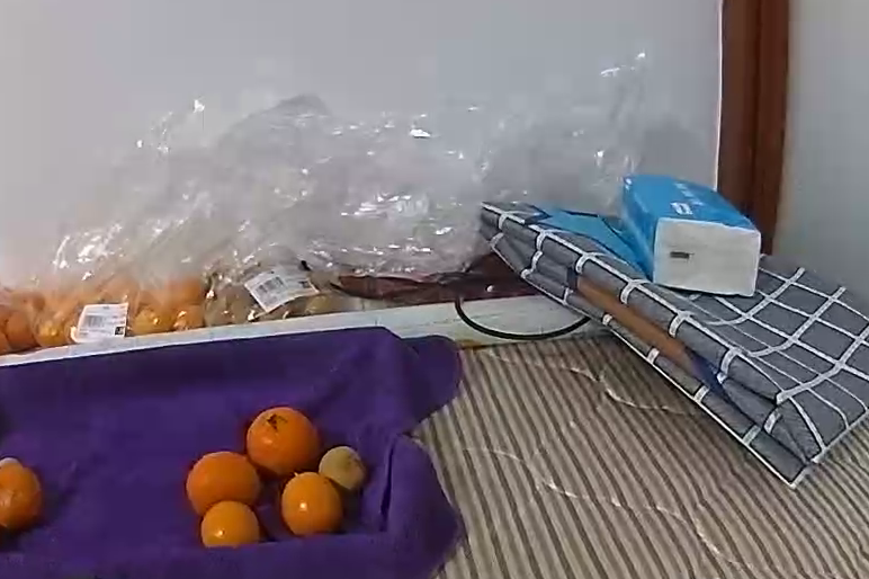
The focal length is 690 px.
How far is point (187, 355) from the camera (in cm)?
49.3
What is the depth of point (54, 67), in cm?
53.5
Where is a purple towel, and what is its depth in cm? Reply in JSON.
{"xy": [110, 435], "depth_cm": 46.1}
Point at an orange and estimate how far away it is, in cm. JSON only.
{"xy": [216, 477], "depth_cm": 37.1}
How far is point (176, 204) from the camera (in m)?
0.602
